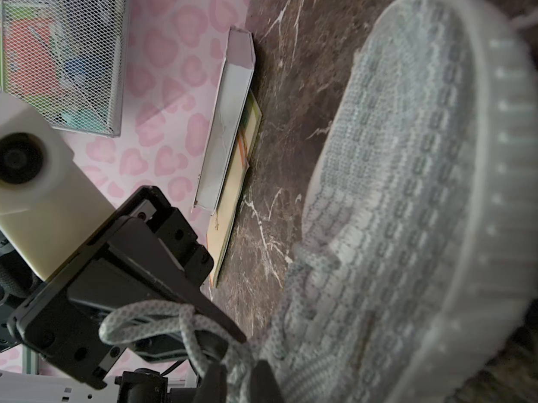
From the camera's view, is the ribbed sole to the left of my hand?
[A] No
[B] Yes
Answer: A
To line up with the gripper, should the shoe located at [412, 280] travel right or left across the picture?
[A] left
[B] right
Answer: A
in the photo, does the ribbed sole have to go down or up to get to the shoe?
[A] down
[B] up
Answer: B
